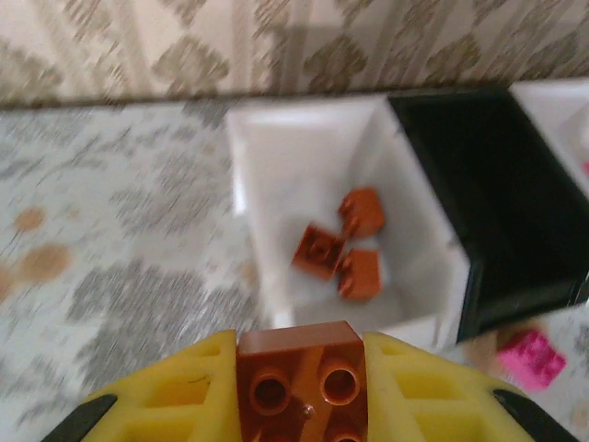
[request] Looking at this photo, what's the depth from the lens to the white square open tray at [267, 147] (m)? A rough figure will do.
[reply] 0.27 meters
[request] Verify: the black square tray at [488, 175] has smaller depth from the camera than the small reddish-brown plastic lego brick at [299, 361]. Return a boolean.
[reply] false
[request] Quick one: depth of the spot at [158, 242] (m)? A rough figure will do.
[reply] 0.27 meters
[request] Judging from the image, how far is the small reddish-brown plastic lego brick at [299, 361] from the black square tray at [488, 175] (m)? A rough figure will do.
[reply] 0.31 meters
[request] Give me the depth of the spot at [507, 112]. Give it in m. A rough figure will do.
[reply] 0.30 meters
